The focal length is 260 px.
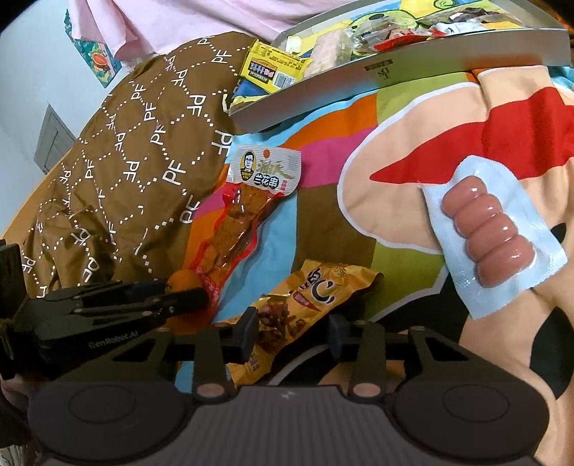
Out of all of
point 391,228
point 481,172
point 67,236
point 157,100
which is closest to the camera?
point 481,172

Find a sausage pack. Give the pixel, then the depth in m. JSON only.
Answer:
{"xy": [492, 236], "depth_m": 0.109}

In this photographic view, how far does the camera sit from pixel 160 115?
1.048 ft

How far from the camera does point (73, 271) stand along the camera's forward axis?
256 millimetres

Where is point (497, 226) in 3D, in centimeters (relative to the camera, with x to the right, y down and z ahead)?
(10.9, -1.1, 10.7)

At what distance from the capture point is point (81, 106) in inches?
27.64

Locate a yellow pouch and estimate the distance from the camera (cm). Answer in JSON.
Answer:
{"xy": [308, 301], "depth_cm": 13.7}

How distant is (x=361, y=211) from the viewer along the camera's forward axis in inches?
7.09

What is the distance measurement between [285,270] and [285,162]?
0.269 feet

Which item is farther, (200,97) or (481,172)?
(200,97)

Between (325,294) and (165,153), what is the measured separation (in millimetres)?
291

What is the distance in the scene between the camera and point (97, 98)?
66.1 cm

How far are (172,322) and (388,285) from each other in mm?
171

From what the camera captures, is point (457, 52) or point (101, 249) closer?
point (457, 52)

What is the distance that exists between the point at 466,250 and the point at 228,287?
0.17 metres

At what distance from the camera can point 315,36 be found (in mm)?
324

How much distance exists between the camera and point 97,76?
1.889 ft

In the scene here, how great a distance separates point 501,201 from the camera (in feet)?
0.36

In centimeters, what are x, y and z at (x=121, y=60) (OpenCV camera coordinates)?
(-42.9, -48.3, 44.7)
